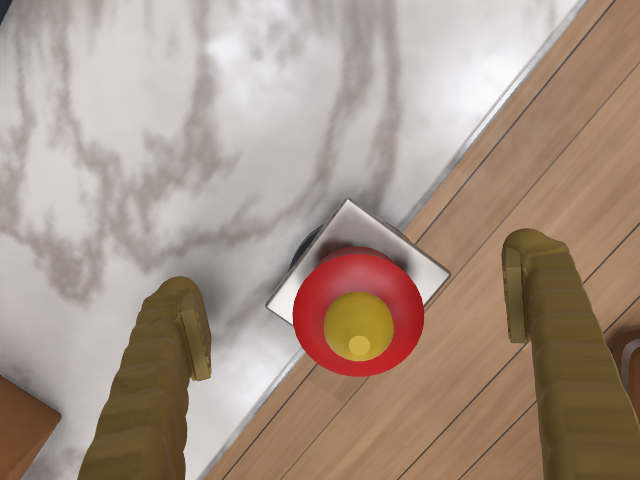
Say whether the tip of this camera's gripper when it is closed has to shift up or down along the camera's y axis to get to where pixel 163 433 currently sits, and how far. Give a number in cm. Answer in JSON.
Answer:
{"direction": "down", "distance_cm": 2.4}

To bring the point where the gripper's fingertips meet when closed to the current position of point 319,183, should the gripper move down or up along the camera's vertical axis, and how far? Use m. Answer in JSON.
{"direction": "up", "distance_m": 0.053}

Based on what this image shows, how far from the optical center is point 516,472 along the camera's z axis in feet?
4.304

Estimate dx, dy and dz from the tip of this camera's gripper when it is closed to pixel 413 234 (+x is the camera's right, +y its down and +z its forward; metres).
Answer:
(0.214, -0.039, 0.934)

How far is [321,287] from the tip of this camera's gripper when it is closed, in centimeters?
4.0

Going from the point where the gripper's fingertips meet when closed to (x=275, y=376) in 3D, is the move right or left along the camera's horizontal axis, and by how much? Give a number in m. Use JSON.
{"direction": "left", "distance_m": 0.039}

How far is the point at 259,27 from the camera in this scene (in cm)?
22.0

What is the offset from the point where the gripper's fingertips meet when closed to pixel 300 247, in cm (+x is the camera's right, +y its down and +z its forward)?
(-2.4, -2.2, 0.2)

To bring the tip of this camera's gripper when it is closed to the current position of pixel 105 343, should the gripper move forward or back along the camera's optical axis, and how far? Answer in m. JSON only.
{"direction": "forward", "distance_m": 0.032}

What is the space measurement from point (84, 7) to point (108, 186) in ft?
0.274

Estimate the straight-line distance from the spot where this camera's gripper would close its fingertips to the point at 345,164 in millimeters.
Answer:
62

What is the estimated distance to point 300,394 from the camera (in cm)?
129.0

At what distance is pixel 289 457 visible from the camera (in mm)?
1340

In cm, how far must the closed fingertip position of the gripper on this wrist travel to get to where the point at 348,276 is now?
4.1

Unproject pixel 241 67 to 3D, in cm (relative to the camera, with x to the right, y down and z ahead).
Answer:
(-3.7, -8.1, 22.4)

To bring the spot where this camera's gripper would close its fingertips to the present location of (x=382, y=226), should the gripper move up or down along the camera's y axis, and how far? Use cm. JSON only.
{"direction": "up", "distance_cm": 3.2}

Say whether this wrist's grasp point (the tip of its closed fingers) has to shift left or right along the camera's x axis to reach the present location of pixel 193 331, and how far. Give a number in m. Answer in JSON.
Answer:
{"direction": "left", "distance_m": 0.067}

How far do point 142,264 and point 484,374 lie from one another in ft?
3.851

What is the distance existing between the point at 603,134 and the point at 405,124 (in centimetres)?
106.7

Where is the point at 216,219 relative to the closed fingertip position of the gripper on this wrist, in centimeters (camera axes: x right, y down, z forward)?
(-6.8, -3.6, 1.1)
